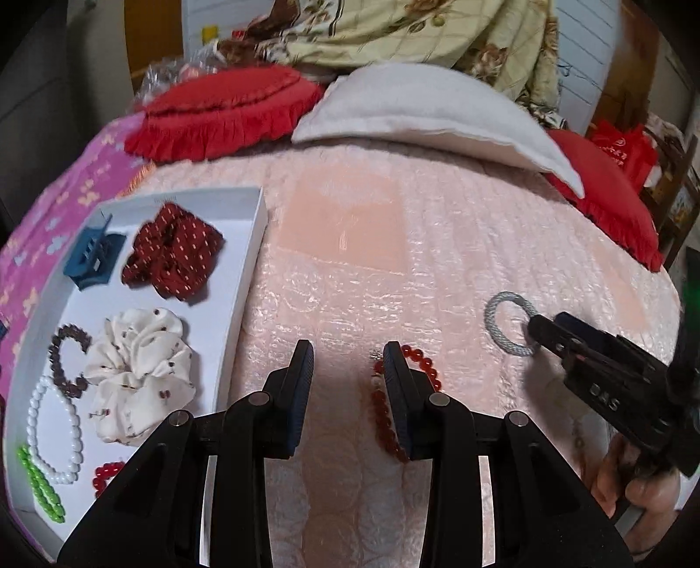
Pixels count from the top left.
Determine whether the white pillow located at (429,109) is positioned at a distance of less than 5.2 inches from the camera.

No

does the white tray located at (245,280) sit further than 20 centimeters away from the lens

No

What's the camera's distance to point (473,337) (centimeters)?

Roughly 17.6 centimeters

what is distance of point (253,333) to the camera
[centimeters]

Roughly 16.5 centimeters

